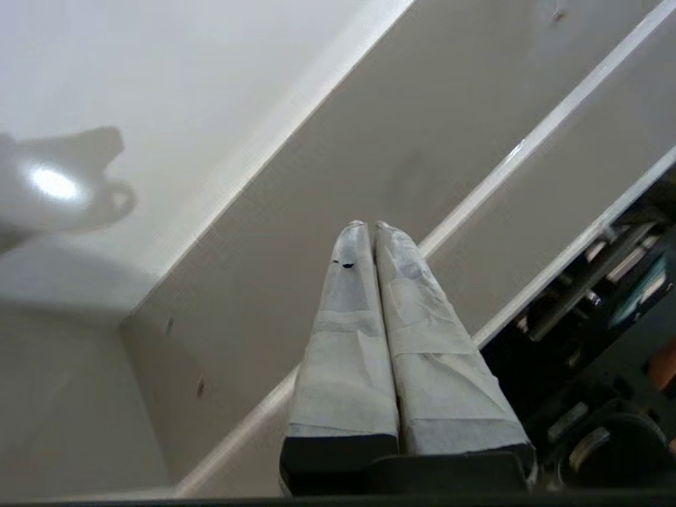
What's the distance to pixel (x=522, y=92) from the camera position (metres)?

0.275 metres

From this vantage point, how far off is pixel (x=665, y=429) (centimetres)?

42.8 centimetres

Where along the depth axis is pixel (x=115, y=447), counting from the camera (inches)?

11.3 inches

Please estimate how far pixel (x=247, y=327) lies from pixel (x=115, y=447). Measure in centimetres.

11.0 centimetres

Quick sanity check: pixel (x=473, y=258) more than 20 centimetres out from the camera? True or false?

true

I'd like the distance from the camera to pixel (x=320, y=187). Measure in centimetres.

32.6 centimetres

